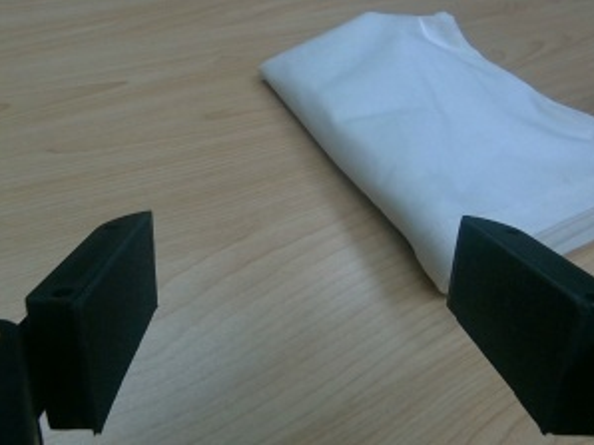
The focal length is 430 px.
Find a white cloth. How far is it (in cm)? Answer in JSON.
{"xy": [449, 140], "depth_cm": 22.5}
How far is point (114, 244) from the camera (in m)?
0.083
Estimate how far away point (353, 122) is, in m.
0.231
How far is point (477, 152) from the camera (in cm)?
22.5
